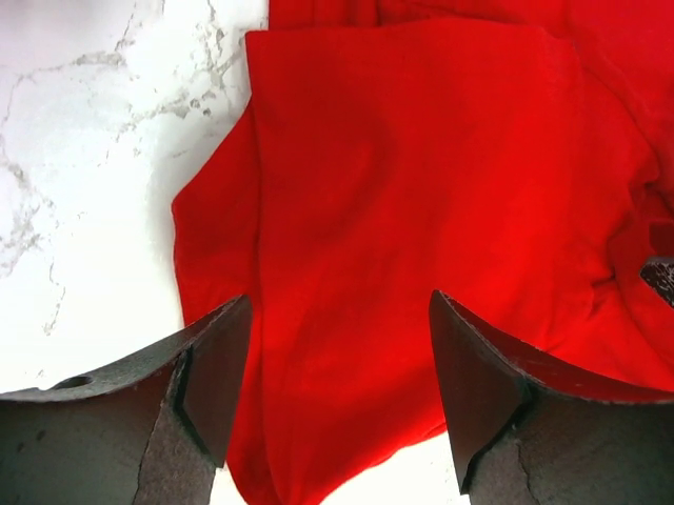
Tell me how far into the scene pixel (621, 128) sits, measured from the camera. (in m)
~0.224 meters
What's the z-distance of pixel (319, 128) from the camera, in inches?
~6.6 inches
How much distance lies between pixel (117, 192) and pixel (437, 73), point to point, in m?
~0.137 meters
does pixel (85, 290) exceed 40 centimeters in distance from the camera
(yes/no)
No
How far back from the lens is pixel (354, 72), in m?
~0.165 meters
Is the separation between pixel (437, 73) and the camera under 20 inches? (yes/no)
Yes
